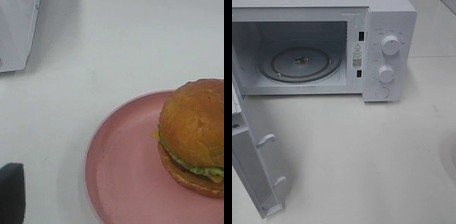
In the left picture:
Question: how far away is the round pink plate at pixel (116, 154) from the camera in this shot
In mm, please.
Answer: 411 mm

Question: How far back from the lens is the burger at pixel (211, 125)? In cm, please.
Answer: 31.2 cm

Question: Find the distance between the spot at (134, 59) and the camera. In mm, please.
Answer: 537 mm

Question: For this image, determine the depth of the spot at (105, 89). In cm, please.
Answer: 50.0 cm

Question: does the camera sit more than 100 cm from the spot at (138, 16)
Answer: no

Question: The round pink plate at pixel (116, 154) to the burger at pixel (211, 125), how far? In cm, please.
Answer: 13.4 cm

